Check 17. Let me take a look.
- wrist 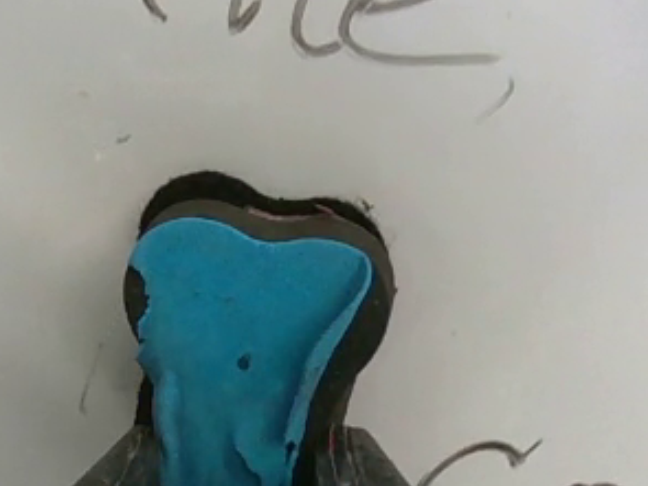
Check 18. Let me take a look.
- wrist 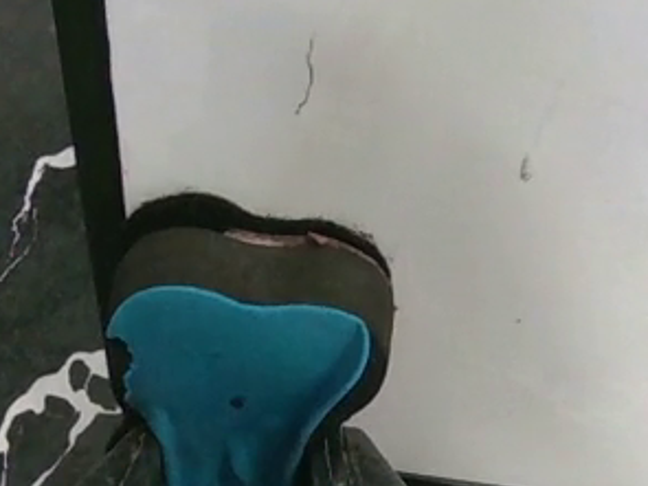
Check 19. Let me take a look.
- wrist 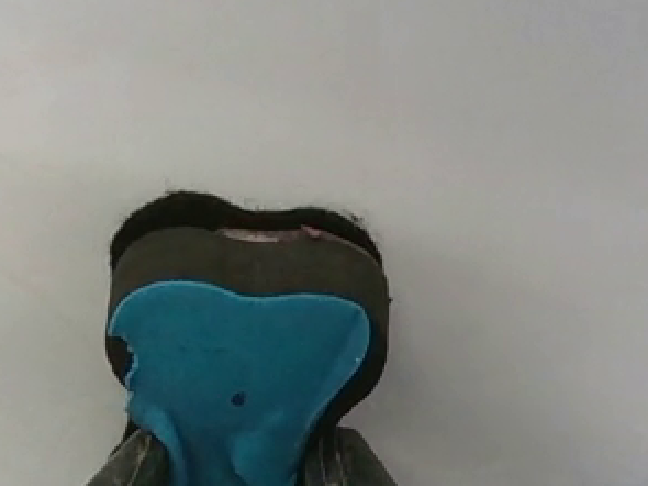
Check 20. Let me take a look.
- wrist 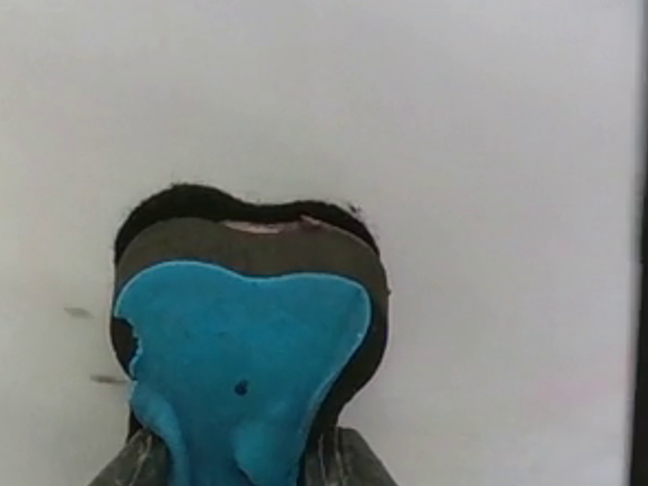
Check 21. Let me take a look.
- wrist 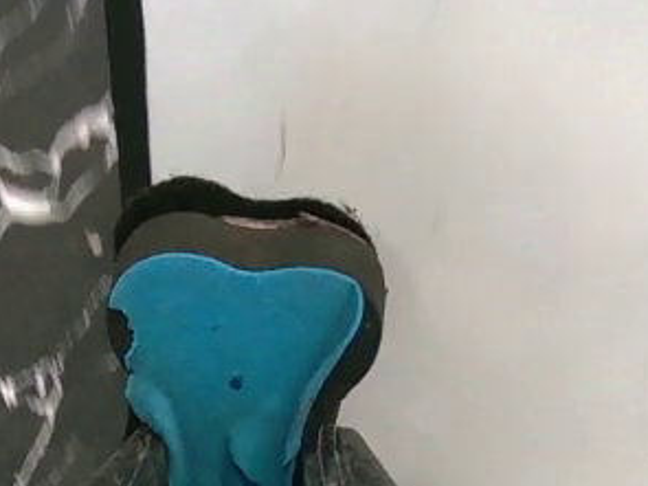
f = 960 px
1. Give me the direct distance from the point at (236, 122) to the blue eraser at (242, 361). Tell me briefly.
2.2in
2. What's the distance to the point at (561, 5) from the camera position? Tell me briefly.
Roughly 5.6in from the viewpoint.
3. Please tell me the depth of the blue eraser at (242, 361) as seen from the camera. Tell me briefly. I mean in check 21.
Somewhere near 4.8in.
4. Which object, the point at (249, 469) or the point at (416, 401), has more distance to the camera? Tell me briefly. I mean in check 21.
The more distant is the point at (416, 401).
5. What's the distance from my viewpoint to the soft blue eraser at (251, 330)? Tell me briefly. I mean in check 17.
That's 5.0in.
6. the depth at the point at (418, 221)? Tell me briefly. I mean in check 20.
Maybe 5.4in.
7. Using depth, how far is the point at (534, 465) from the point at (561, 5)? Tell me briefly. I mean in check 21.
Close to 3.6in.
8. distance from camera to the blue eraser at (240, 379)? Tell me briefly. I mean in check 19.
4.9in.
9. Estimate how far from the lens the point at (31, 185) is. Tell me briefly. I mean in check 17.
The point at (31, 185) sits about 6.0in away.
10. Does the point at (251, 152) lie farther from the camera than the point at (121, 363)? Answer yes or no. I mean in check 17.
No
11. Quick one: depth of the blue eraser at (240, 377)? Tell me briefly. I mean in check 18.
4.8in from the camera.
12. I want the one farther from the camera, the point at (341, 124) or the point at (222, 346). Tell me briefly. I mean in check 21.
I'd go with the point at (341, 124).
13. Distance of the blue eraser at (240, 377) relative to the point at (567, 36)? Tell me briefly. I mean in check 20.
Somewhere around 2.4in.
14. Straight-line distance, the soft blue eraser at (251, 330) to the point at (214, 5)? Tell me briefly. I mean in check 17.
Around 1.7in, point to point.
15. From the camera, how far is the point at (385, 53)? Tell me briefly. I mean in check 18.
Depth: 4.2in.
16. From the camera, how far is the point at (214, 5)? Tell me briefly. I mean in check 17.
Around 5.2in.
